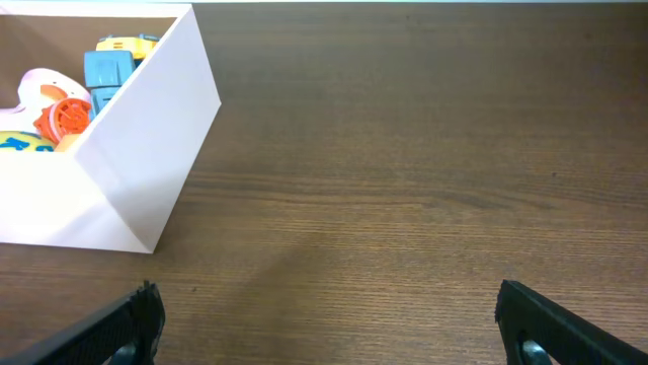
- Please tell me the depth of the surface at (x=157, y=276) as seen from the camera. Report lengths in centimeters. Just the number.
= 23.0
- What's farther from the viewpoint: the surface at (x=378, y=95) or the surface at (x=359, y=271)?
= surface at (x=378, y=95)
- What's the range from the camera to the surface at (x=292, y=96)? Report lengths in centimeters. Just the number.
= 37.0
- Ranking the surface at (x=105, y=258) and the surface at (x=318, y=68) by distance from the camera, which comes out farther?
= surface at (x=318, y=68)
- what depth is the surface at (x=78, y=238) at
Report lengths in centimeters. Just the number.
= 23.0
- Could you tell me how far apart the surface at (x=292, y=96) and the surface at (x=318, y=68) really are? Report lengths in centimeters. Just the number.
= 6.7
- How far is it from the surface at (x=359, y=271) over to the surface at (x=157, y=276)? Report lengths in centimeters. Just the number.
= 14.3
